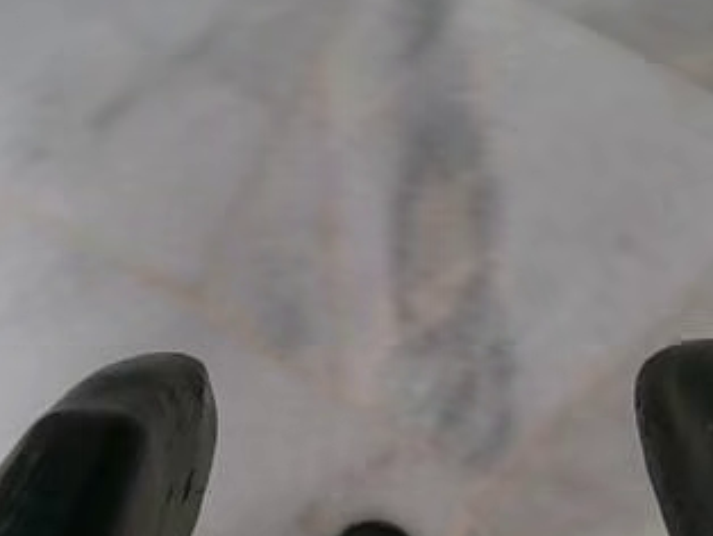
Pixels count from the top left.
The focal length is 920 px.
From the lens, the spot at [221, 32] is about 70.4 centimetres away.
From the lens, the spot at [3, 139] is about 69.7 centimetres away.
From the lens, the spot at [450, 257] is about 65.1 centimetres away.
